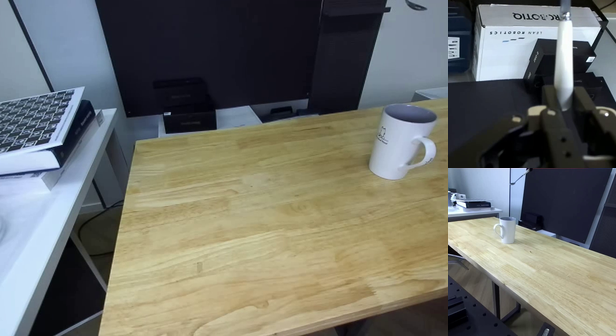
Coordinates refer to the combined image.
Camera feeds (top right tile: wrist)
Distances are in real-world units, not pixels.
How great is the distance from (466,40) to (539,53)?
0.261 metres

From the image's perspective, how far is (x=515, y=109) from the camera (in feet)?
2.907

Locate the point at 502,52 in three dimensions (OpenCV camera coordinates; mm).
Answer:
(-101, -106, 828)

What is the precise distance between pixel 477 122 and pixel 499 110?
9.1 cm

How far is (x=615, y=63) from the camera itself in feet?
4.199

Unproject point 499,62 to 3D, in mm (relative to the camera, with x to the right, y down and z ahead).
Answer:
(-116, -77, 863)

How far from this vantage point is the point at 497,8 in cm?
78.2

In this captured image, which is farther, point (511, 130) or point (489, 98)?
point (489, 98)

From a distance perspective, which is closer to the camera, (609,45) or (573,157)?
(573,157)

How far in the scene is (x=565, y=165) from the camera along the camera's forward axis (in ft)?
0.278

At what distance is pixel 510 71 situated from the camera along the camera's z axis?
91.6 centimetres

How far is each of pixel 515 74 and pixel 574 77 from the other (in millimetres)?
222

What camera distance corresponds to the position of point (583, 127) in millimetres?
143

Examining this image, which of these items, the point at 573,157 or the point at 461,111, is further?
the point at 461,111

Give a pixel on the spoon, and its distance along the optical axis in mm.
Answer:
(564,56), 157 mm

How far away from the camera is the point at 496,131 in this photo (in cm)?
11.1

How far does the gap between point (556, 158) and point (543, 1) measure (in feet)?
2.823

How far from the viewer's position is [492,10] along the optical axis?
0.770 metres
